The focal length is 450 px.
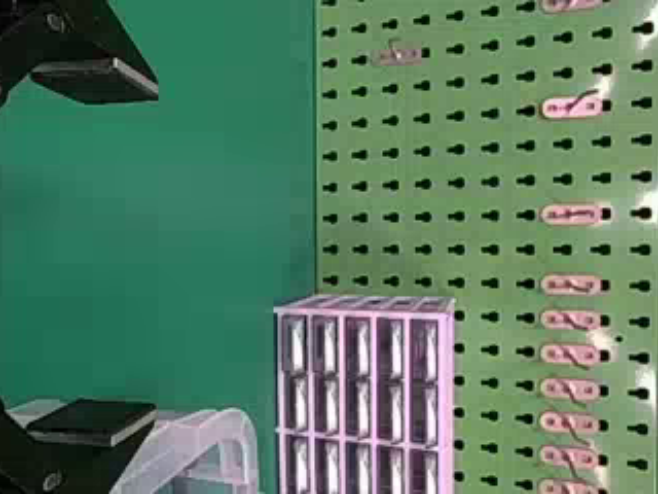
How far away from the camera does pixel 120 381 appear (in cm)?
35.7

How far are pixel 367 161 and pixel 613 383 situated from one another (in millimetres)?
485

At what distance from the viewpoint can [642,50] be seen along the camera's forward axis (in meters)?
0.568

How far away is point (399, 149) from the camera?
0.683 m

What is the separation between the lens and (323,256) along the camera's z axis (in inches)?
28.76

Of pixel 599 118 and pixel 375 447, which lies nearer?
pixel 375 447

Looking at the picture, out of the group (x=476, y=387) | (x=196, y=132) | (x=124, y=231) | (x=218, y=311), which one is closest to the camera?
(x=124, y=231)

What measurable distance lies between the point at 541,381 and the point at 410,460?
237 millimetres

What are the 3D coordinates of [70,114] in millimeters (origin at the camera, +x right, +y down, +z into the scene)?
(-176, -91, 317)

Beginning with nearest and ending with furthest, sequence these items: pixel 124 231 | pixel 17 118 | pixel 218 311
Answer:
pixel 17 118, pixel 124 231, pixel 218 311

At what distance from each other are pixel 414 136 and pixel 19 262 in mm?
537

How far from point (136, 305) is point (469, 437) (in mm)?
529

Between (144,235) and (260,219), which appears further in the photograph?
(260,219)

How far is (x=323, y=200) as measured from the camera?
72.8 cm

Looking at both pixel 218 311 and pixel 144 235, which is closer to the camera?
pixel 144 235

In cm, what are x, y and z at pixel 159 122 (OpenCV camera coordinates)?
(-14.6, -10.8, 39.7)

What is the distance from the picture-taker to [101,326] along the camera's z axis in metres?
0.340

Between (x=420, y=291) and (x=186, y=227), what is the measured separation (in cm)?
38.0

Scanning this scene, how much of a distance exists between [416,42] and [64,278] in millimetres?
581

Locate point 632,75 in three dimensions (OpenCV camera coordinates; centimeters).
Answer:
(41.4, -23.5, 57.2)

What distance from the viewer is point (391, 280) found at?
2.332 feet

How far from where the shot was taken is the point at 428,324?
1.727ft

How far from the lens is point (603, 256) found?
1.941 ft
